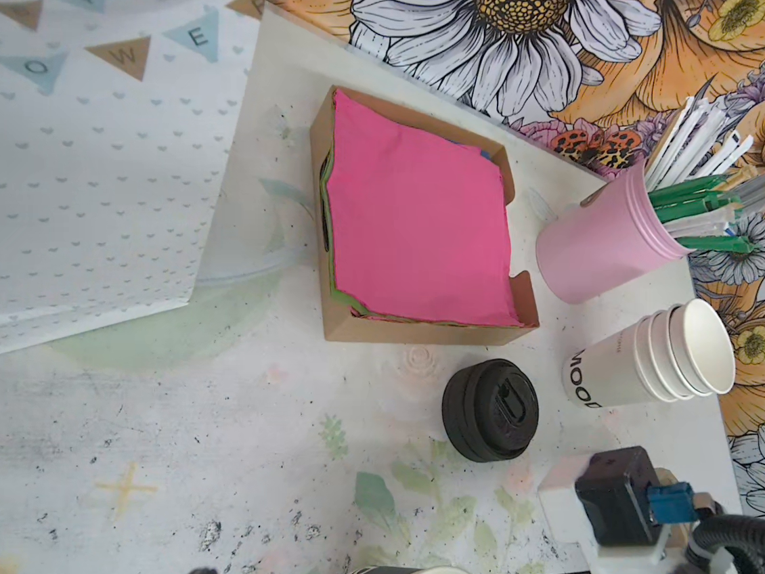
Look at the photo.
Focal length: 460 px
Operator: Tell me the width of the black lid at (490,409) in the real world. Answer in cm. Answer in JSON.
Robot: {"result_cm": 9.6}
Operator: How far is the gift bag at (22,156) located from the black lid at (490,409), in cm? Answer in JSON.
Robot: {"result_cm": 33.8}
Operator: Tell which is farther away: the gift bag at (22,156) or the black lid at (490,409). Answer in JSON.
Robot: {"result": "black lid"}
